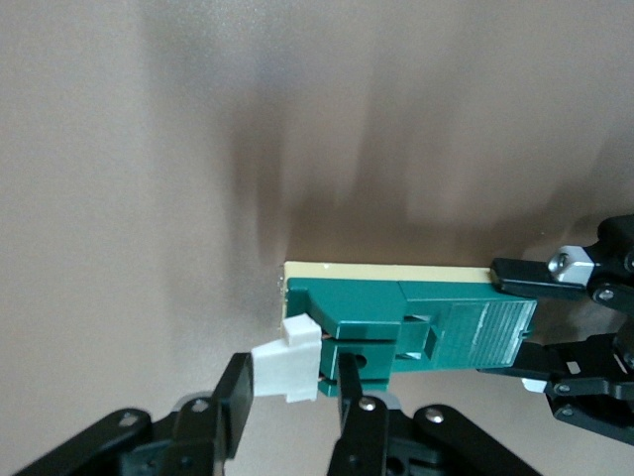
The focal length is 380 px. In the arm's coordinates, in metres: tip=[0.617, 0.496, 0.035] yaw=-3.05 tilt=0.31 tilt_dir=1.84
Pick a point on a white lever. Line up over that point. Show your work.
White lever: at (285, 368)
Spot straight below the gripper: (294, 379)
Gap right in the picture: about -0.004 m
Gap up in the picture: about 0.015 m
Picture right, in the arm's axes = (cos(yaw), sin(yaw)) = (cos(-3.05), sin(-3.05)) = (-0.996, -0.091)
Picture up, in the arm's axes = (-sin(yaw), cos(yaw)) = (0.091, -0.996)
Move = gap right * picture right + gap up * picture up = -0.004 * (-0.996, -0.091) + 0.015 * (0.091, -0.996) = (0.005, -0.015) m
Target = tip + move = (0.617, 0.496) + (0.005, -0.015) = (0.622, 0.481) m
Distance to move = sqrt(0.005^2 + (-0.015)^2) = 0.016 m
Lined up to begin with (within 0.02 m)? 0.016 < 0.02, so yes
